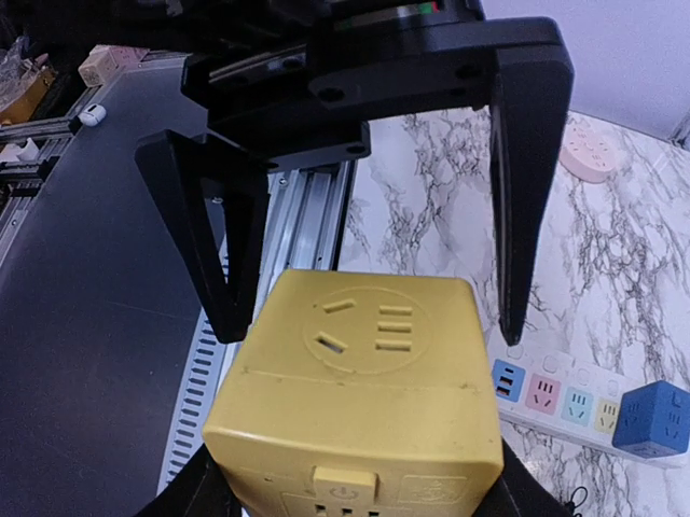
Operator: State how much farther from the camera the surface at (x=264, y=294) is than the white power strip at pixel (x=562, y=404).
(1) 60 centimeters (2) 33 centimeters (3) 10 centimeters (4) 18 centimeters
Robot: 3
Operator: So how far away from us is the surface at (x=208, y=282) in this picture?
(1) 12 centimeters (2) 5 centimeters
Robot: 1
Operator: hey which is further back, the surface at (x=487, y=210) or the surface at (x=451, y=392)
(1) the surface at (x=451, y=392) (2) the surface at (x=487, y=210)
Robot: 2
Operator: the surface at (x=32, y=91) further from lens than the surface at (x=32, y=175)
(1) No (2) Yes
Robot: 2
Operator: Estimate how far from the lens the surface at (x=306, y=228) is.
(1) 90 centimeters (2) 191 centimeters (3) 43 centimeters
Robot: 3
Operator: Compute the norm of the vector from the white power strip at pixel (x=562, y=404) to the surface at (x=306, y=228).
(1) 22 centimeters (2) 33 centimeters
Robot: 2
Operator: I'd like to know the distance between the surface at (x=487, y=210) and the surface at (x=32, y=91).
(1) 79 centimeters (2) 112 centimeters
Robot: 2
